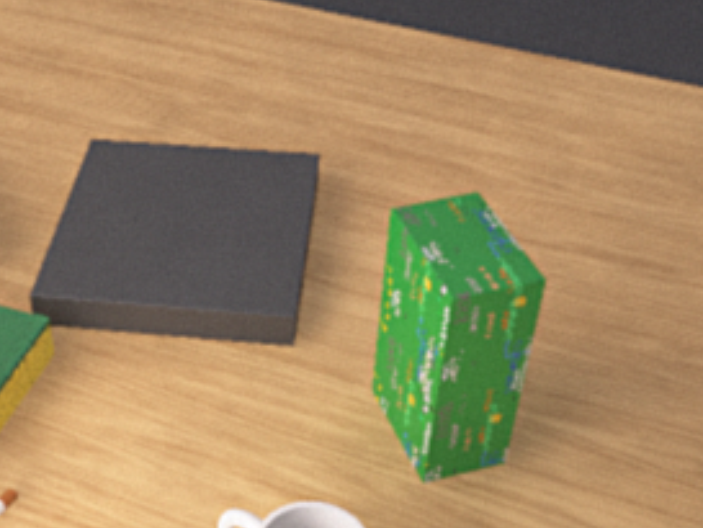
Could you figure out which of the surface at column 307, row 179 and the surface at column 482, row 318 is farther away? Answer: the surface at column 307, row 179
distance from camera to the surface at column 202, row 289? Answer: roughly 37.2 inches
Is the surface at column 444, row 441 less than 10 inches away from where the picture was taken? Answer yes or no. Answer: no
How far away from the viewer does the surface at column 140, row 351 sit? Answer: roughly 36.7 inches
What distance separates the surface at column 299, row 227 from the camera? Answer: roughly 39.9 inches
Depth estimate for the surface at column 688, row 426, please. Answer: roughly 35.6 inches
